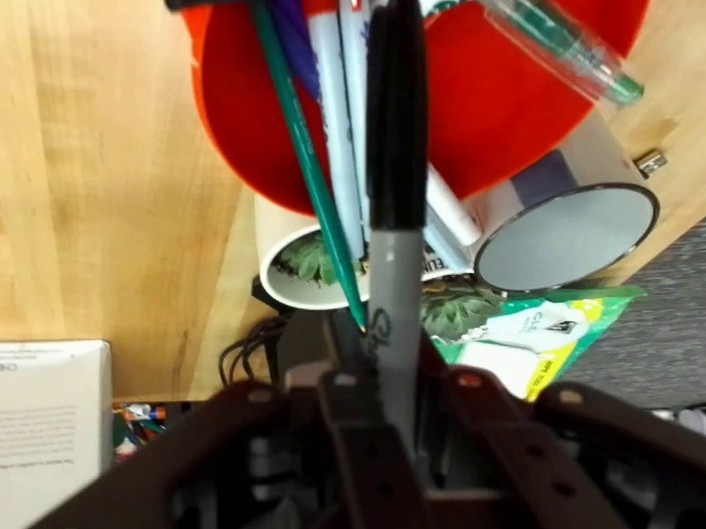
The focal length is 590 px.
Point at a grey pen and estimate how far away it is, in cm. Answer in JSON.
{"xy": [398, 93], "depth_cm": 13.1}
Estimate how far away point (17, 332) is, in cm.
43.5
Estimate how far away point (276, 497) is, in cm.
12.1
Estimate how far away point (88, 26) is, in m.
0.246
